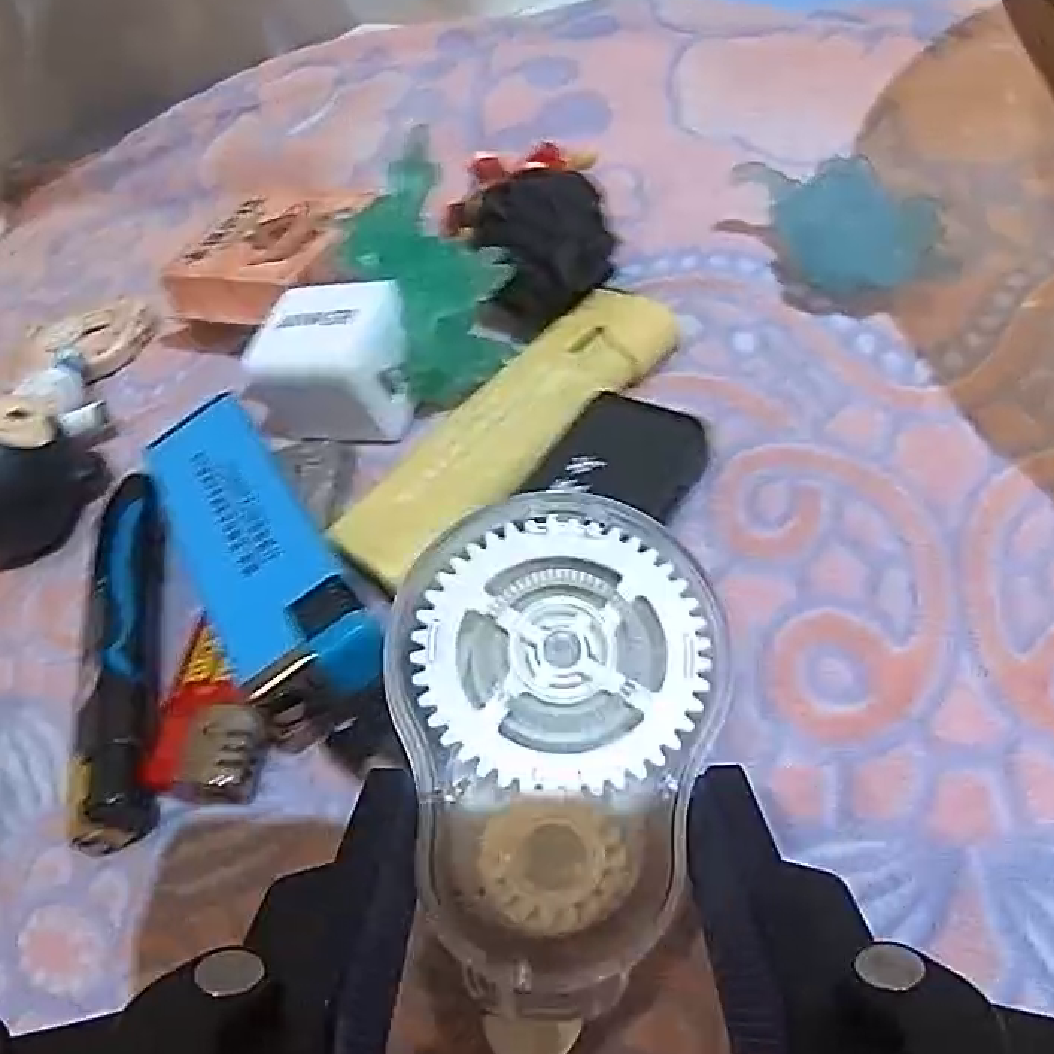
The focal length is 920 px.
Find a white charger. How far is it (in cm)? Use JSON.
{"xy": [322, 368], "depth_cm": 17.4}
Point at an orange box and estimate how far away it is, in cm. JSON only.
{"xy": [281, 240], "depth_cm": 21.9}
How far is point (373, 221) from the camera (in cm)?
18.5
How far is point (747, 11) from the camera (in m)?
0.251
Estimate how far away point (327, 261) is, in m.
0.212
